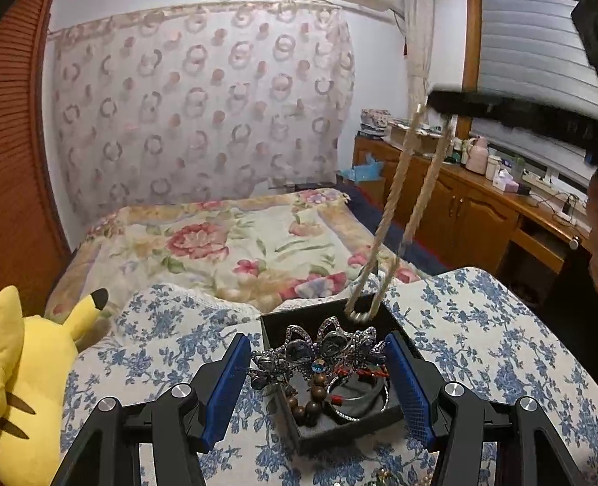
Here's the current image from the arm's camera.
the black box located at (344, 430) compared to the butterfly clip located at (318, 352), nearer:
The butterfly clip
the cloth located at (494, 343) compared to the surface at (202, 322), nearer:
The cloth located at (494, 343)
the surface at (367, 59) compared to the surface at (189, 255), nearer:
The surface at (189, 255)
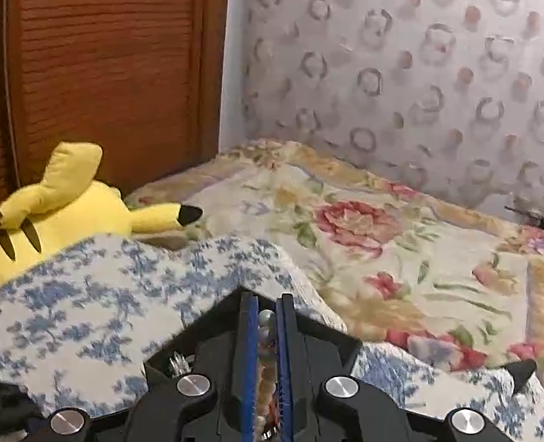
the yellow plush toy located at (52, 218) compared to the flowered bedspread located at (400, 237), nearer:
The yellow plush toy
the surface at (313, 17) compared to the surface at (479, 286), nearer:
The surface at (479, 286)
the surface at (524, 239) compared to the surface at (81, 85), nearer:
The surface at (81, 85)
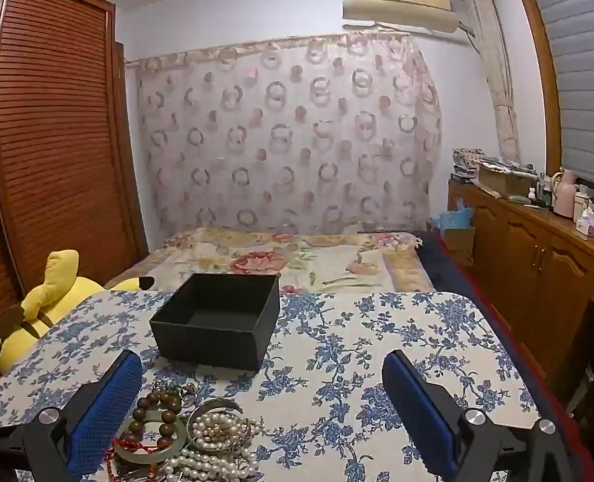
the surface at (426, 110) compared to the surface at (485, 286), nearer:
The surface at (485, 286)
the surface at (140, 46) compared to the surface at (253, 408), nearer:
The surface at (253, 408)
the surface at (137, 328) compared to the surface at (272, 198), nearer:
The surface at (137, 328)
